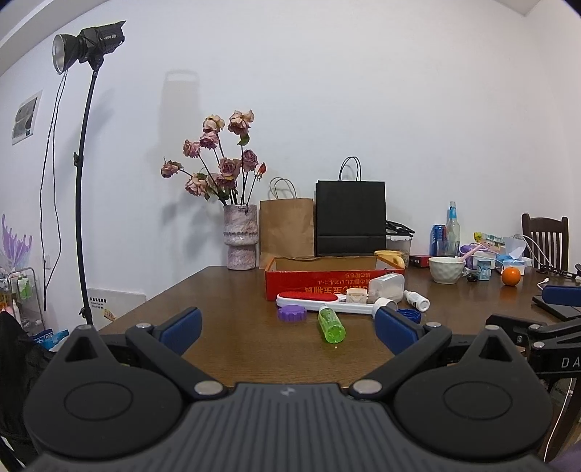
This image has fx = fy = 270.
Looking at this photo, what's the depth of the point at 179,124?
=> I'd say 106.4 centimeters.
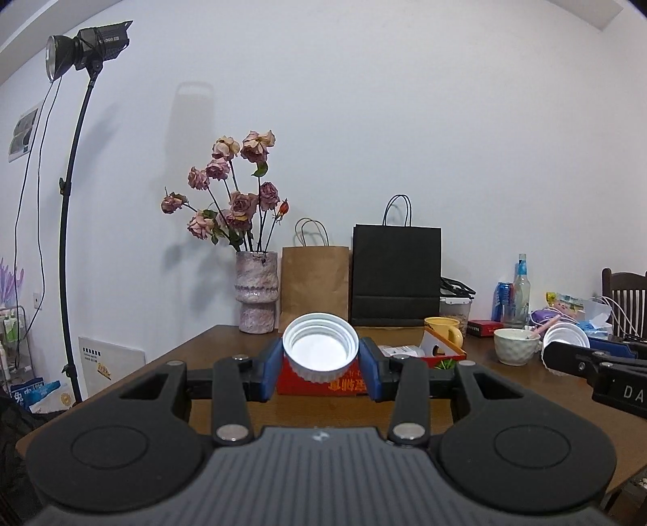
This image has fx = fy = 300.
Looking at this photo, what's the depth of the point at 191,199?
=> I'd say 97.2 centimeters.
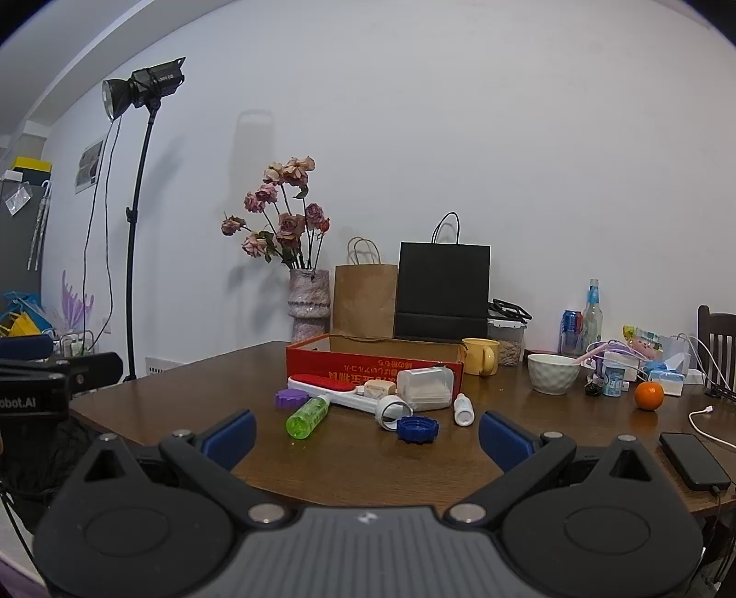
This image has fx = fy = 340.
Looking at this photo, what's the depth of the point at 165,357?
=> I'd say 136.6 centimeters.
